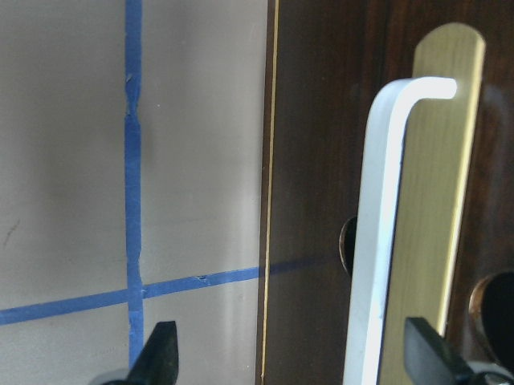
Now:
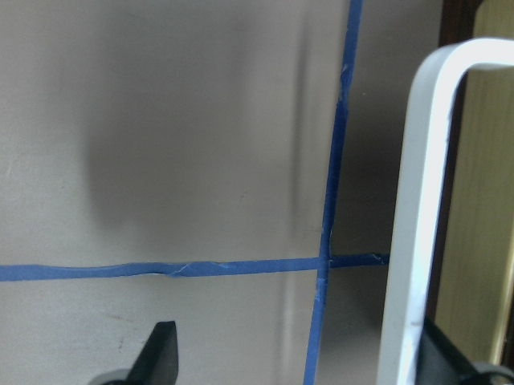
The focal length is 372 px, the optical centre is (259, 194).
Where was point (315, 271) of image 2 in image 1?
[125, 304]
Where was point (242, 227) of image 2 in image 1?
[17, 268]
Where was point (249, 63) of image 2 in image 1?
out of view
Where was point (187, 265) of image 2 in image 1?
out of view
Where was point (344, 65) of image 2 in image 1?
[128, 74]
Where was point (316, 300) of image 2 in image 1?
[132, 334]
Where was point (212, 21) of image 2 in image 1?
out of view
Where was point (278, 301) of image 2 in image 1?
[81, 344]
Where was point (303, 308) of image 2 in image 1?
[115, 346]
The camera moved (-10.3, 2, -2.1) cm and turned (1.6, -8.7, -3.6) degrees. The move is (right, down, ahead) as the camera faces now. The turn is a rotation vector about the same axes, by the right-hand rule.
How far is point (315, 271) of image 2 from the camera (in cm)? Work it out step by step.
In image 1: (125, 304)
Lens distortion: small
With the camera's turn undone = (125, 304) rotated by (-1.6, 8.7, 3.6) degrees = (178, 304)
Shift in x = 178 - 315 = -137 px
Pixels from centre = 178 - 259 = -81 px
Depth = (focal length * move right - pixels from centre * move ahead) / shift = (372 * (-10.3) - (-81) * (-2.1)) / (-137) = (-3831.6 - 170.1) / (-137) = -4001.7 / (-137) = 29.2 cm
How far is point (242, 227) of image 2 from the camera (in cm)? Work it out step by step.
In image 1: (17, 268)
Lens distortion: small
With the camera's turn undone = (17, 268) rotated by (-1.6, 8.7, 3.6) degrees = (86, 260)
Shift in x = 86 - 242 = -156 px
Pixels from centre = 86 - 259 = -173 px
Depth = (focal length * move right - pixels from centre * move ahead) / shift = (372 * (-10.3) - (-173) * (-2.1)) / (-156) = (-3831.6 - 363.3) / (-156) = -4194.9 / (-156) = 26.9 cm
